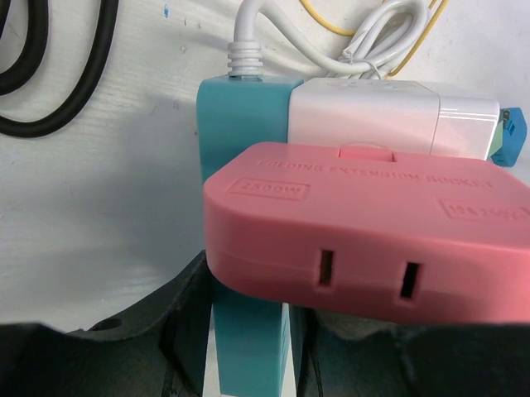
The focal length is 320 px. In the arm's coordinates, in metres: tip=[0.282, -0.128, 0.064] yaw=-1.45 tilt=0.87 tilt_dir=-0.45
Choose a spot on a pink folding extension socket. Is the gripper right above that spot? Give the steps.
Pink folding extension socket: at (364, 224)
Where the gripper would land: (204, 229)
Offset right in the image ~ -0.025 m (measured in the arm's xy plane; from this camera angle, the point appears right of the landing spot)
Offset up in the image ~ 0.032 m
Image right, in the arm's axes = (cos(yaw), sin(yaw)) = (cos(-1.45), sin(-1.45)) = (0.121, -0.993)
Image up, in the arm's axes = (-sin(yaw), cos(yaw)) = (0.993, 0.121)
Move = offset right * image right + offset up * image up = -0.025 * (0.121, -0.993) + 0.032 * (0.993, 0.121) = (0.029, 0.029) m
New position = tip + move = (0.282, -0.128) + (0.029, 0.029) = (0.311, -0.099) m
Distance to move = sqrt(0.029**2 + 0.029**2) = 0.041 m
Lined up (within 0.02 m)? 0.041 >= 0.02, so no
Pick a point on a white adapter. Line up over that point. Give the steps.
White adapter: at (364, 116)
Where the gripper would land: (204, 229)
Offset right in the image ~ 0.005 m
Offset up in the image ~ 0.057 m
Image right, in the arm's axes = (cos(yaw), sin(yaw)) = (cos(-1.45), sin(-1.45)) = (0.121, -0.993)
Image up, in the arm's axes = (-sin(yaw), cos(yaw)) = (0.993, 0.121)
Move = offset right * image right + offset up * image up = 0.005 * (0.121, -0.993) + 0.057 * (0.993, 0.121) = (0.057, 0.002) m
New position = tip + move = (0.282, -0.128) + (0.057, 0.002) = (0.339, -0.126) m
Distance to move = sqrt(0.057**2 + 0.002**2) = 0.057 m
Lined up before the move (within 0.02 m)? 0.057 >= 0.02, so no
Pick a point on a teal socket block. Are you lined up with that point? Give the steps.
Teal socket block: at (243, 124)
Where the gripper would land: (204, 229)
Offset right in the image ~ -0.021 m (measured in the arm's xy plane; from this camera angle, the point appears right of the landing spot)
Offset up in the image ~ 0.055 m
Image right, in the arm's axes = (cos(yaw), sin(yaw)) = (cos(-1.45), sin(-1.45)) = (0.121, -0.993)
Image up, in the arm's axes = (-sin(yaw), cos(yaw)) = (0.993, 0.121)
Move = offset right * image right + offset up * image up = -0.021 * (0.121, -0.993) + 0.055 * (0.993, 0.121) = (0.052, 0.028) m
New position = tip + move = (0.282, -0.128) + (0.052, 0.028) = (0.334, -0.100) m
Distance to move = sqrt(0.052**2 + 0.028**2) = 0.059 m
Lined up (within 0.02 m)? 0.059 >= 0.02, so no
